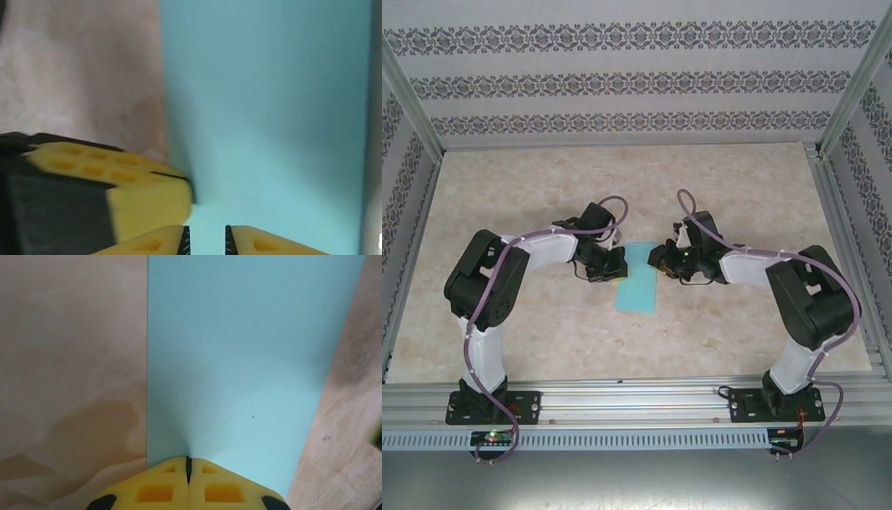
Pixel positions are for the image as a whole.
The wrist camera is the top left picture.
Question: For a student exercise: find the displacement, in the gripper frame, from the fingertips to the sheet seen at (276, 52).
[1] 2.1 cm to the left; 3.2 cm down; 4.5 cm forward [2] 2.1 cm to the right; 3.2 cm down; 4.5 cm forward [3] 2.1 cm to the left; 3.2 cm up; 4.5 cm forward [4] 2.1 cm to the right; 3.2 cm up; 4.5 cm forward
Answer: 4

